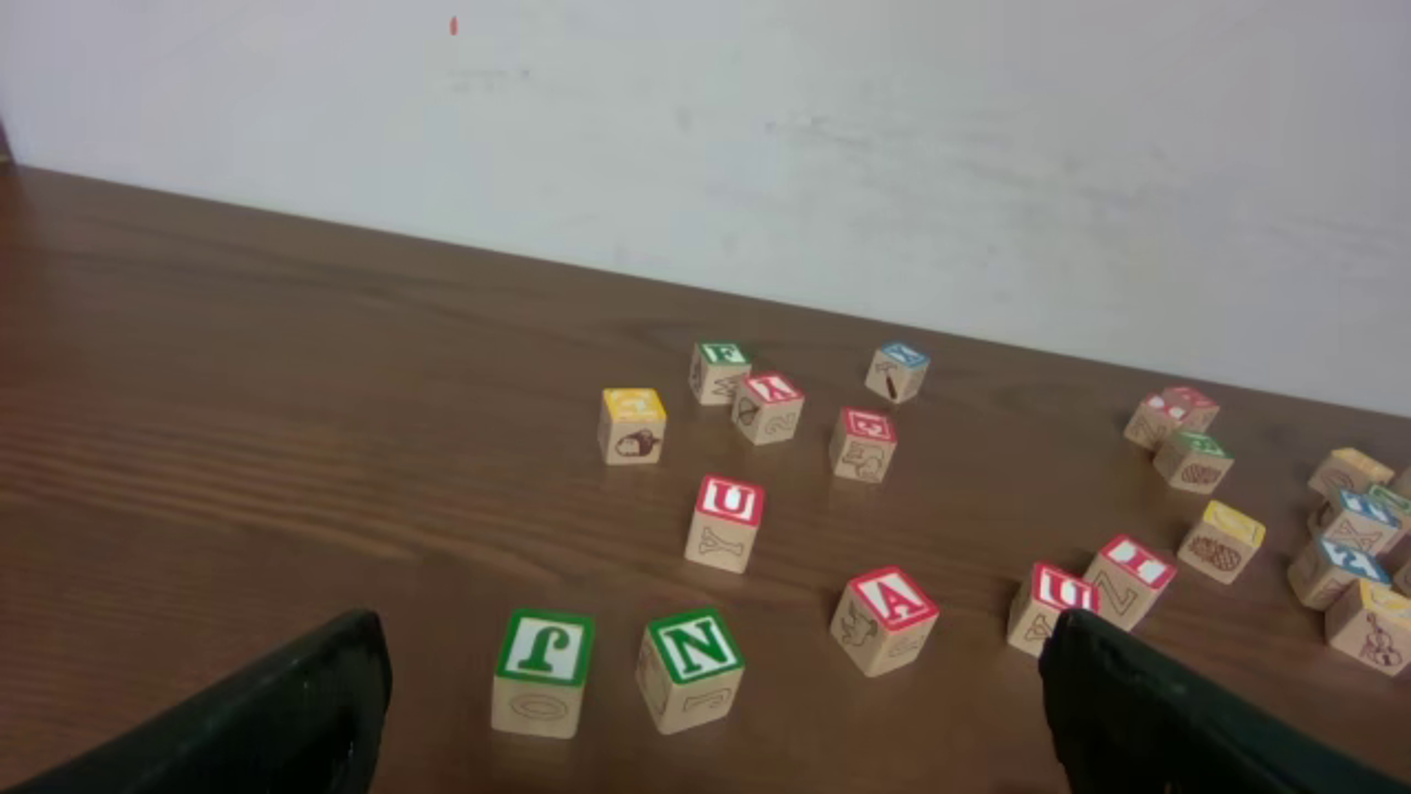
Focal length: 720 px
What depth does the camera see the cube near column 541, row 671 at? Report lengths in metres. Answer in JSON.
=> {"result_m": 0.240}
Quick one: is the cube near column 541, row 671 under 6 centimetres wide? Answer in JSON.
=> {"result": true}
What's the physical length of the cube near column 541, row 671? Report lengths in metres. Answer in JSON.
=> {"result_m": 0.042}
